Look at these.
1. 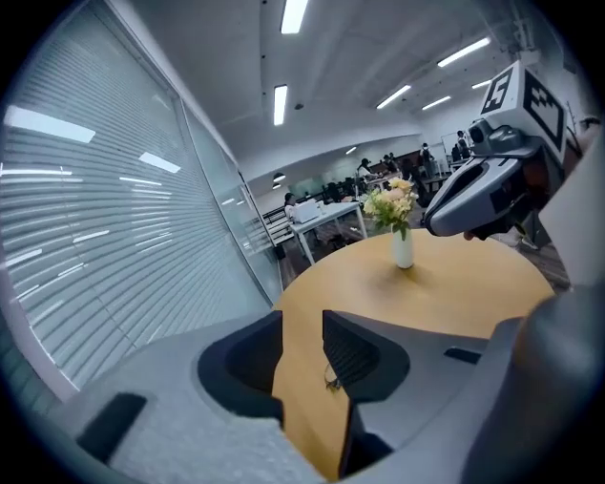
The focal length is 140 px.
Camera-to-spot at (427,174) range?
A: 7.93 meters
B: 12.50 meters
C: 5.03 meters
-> C
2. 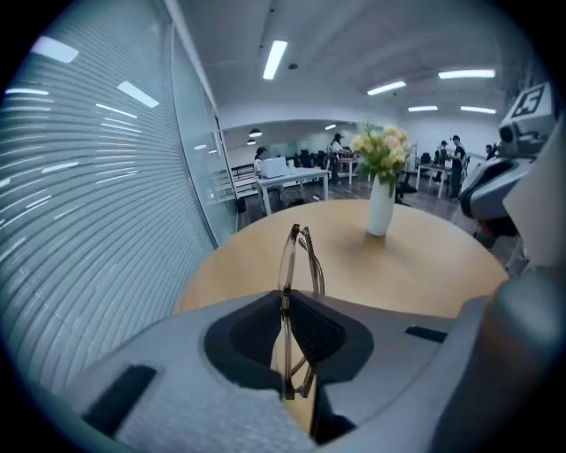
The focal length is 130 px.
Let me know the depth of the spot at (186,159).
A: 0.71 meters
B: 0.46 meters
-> A
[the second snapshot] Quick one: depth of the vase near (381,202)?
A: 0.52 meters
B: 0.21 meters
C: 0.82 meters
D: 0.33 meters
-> D
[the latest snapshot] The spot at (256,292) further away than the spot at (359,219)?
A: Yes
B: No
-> B
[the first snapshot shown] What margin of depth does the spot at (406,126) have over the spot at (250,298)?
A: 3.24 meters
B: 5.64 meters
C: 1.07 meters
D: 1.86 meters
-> A
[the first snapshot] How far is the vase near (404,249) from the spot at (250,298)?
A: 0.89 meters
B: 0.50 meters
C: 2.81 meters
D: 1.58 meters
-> A
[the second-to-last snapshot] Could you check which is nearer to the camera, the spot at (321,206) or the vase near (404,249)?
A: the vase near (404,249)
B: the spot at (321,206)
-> A
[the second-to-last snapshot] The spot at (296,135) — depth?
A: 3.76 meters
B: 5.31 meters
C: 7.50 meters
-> A
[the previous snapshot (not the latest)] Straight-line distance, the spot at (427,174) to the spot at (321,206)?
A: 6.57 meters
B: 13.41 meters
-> A
